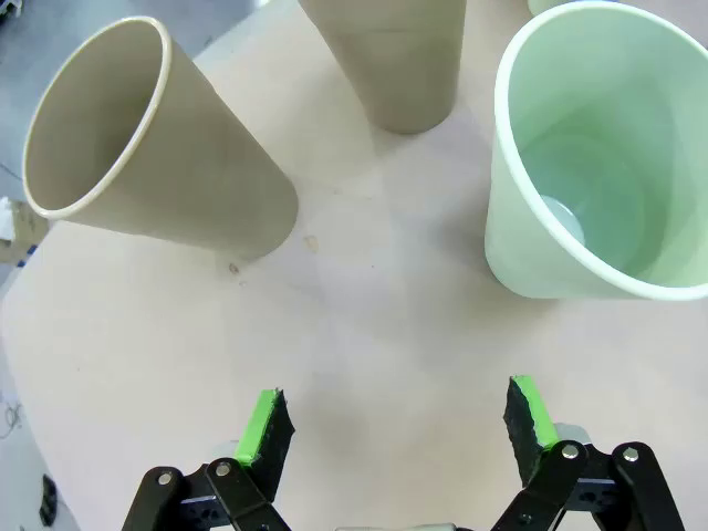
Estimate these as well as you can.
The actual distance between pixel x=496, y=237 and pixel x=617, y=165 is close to 2.9 inches.
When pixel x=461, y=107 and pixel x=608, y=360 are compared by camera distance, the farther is pixel x=461, y=107.
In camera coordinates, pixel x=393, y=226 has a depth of 9.9 inches.
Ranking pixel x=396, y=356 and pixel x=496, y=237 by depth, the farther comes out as pixel x=396, y=356.
